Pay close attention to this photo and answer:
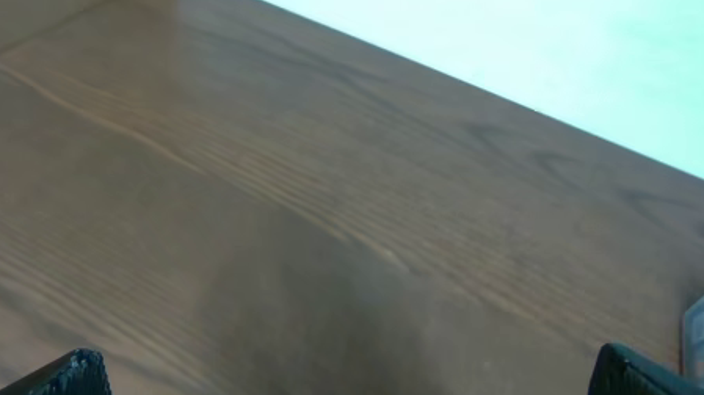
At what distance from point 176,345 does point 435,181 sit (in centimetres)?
31.4

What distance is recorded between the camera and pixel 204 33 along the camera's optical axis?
2.192 feet

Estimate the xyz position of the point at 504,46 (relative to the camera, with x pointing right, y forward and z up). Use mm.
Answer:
(193, 652, 193)

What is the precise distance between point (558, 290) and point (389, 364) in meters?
0.194

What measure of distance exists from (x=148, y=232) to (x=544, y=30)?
507mm

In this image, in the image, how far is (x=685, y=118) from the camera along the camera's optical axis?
2.042ft

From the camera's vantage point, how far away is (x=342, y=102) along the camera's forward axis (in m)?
0.622

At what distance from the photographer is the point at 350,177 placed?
0.538m

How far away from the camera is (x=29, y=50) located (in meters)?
0.578

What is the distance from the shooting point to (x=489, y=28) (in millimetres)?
646

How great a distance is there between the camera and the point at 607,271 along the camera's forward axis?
1.706ft

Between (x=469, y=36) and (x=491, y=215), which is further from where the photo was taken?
(x=469, y=36)

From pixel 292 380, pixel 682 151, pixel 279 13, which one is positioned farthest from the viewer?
pixel 279 13

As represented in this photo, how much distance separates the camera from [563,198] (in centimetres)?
58.4

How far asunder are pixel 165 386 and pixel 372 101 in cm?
40.8

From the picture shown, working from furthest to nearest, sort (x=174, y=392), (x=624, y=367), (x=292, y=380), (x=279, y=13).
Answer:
(x=279, y=13), (x=292, y=380), (x=174, y=392), (x=624, y=367)

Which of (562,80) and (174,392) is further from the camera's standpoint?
(562,80)

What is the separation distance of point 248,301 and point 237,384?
0.070 metres

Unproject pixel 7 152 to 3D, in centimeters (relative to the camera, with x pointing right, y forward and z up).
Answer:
(-32.8, 47.2, 4.2)

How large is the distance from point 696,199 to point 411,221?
382mm

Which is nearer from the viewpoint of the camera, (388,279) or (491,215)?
(388,279)

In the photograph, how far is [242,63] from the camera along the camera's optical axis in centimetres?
63.8

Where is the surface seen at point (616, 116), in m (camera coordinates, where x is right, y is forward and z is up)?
(0.337, 0.653, 0.103)
